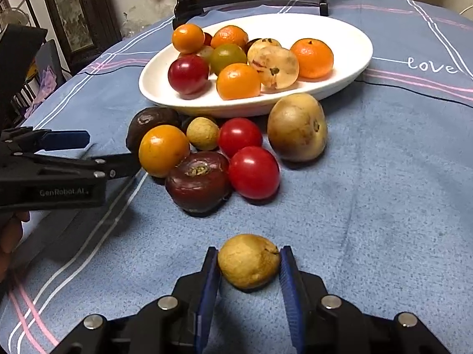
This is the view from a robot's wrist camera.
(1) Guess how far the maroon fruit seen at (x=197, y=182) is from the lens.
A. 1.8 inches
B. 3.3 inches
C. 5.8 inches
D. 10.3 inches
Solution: C
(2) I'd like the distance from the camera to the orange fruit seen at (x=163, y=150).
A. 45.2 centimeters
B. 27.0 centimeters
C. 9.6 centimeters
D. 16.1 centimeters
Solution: D
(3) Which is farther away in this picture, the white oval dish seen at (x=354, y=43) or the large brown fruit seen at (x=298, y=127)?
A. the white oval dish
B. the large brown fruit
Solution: A
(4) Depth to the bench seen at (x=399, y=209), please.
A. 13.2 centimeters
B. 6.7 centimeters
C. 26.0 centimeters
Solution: A
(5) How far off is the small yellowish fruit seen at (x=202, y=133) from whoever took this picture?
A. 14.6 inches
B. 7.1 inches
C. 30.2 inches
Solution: B
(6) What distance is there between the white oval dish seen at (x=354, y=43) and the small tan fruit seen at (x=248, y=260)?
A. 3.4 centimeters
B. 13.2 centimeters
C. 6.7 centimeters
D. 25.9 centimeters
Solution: D
